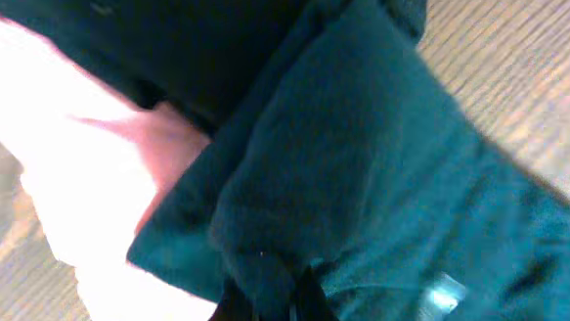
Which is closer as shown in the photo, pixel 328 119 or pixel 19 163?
pixel 328 119

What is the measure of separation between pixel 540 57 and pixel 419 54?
5.4 cm

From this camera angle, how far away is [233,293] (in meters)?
0.07

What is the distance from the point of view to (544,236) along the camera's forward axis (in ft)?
0.53

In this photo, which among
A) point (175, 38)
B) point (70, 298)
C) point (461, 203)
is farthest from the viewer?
point (70, 298)

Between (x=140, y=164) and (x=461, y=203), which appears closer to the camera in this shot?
(x=140, y=164)

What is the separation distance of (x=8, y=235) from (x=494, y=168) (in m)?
0.26

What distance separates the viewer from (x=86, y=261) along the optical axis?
0.480 feet

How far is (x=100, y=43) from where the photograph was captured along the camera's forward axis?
12.5 centimetres

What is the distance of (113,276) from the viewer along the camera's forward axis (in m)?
0.15

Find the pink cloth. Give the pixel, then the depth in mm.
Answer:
(72,172), 130 mm

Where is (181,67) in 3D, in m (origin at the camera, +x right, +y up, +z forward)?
(-0.045, 0.040, 0.135)

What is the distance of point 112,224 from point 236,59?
9.0 centimetres

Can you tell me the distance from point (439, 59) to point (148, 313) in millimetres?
187

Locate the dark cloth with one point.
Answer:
[357, 162]

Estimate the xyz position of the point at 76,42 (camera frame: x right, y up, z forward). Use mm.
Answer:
(-83, 47, 123)

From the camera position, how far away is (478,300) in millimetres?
171

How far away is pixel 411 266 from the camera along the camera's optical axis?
0.16 m

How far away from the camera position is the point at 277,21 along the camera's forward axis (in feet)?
0.45
